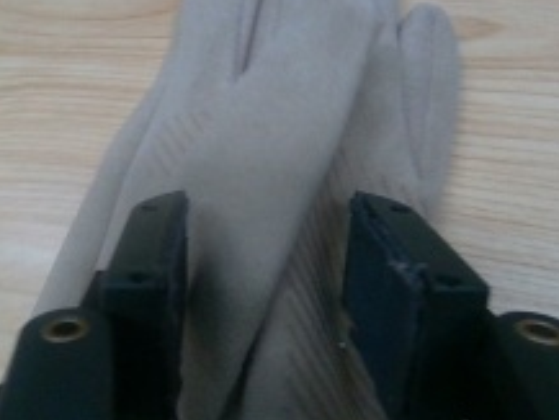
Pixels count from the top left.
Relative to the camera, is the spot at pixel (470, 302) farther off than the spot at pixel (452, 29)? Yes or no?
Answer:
No.
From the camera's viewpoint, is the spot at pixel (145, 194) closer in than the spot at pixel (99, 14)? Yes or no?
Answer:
Yes.
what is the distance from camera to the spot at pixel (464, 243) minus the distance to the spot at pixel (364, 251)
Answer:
Taking the spot at pixel (364, 251) as the reference, the spot at pixel (464, 243) is farther away by 38mm.
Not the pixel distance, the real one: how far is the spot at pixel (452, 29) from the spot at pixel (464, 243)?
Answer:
Straight-line distance, the spot at pixel (452, 29) to the spot at pixel (464, 243): 67mm.
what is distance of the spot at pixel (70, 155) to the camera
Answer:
From where the picture was taken, the spot at pixel (70, 155) is about 145mm away.
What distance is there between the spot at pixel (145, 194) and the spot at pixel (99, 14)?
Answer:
The spot at pixel (99, 14) lies at a distance from the spot at pixel (145, 194) of about 94mm.
